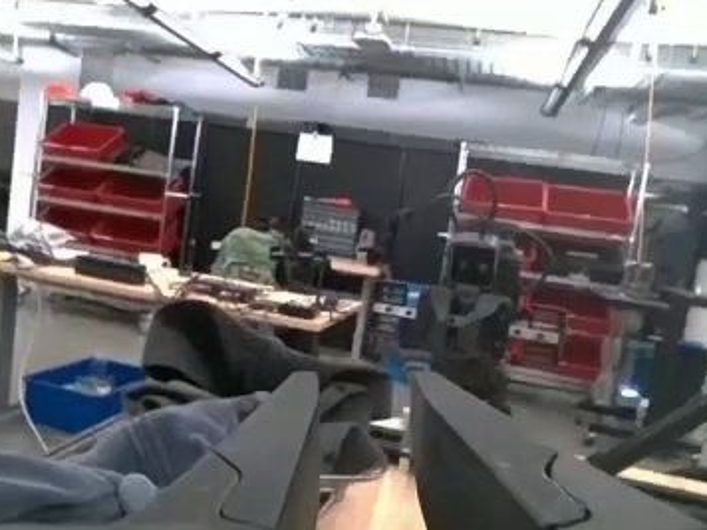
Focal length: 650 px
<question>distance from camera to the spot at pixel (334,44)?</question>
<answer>Roughly 188.7in</answer>
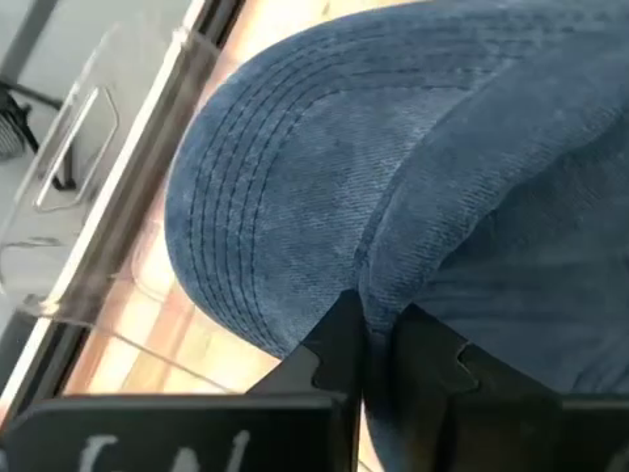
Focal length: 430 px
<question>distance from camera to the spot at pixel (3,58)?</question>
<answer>Roughly 54.6in</answer>
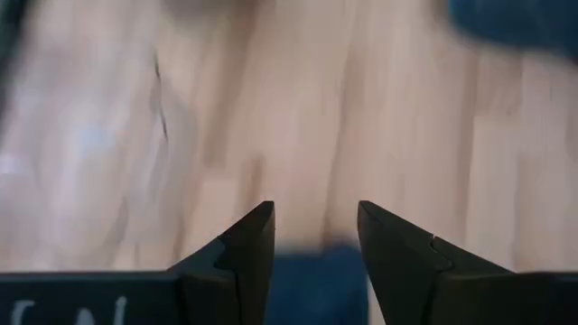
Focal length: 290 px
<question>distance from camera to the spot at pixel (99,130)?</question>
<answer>Roughly 12.5in</answer>
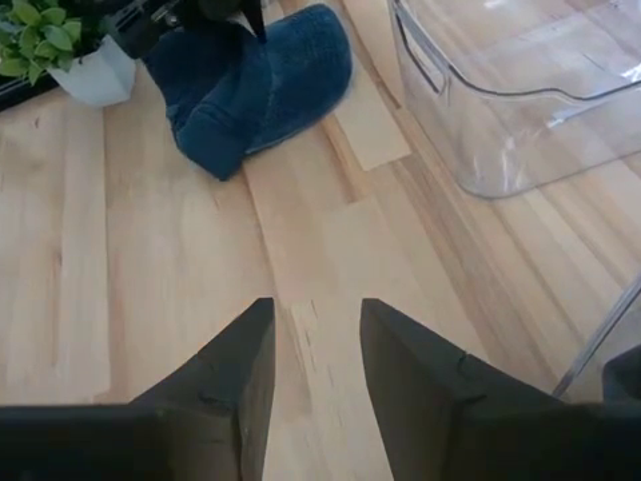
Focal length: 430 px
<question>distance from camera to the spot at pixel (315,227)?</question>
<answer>Roughly 13.2in</answer>
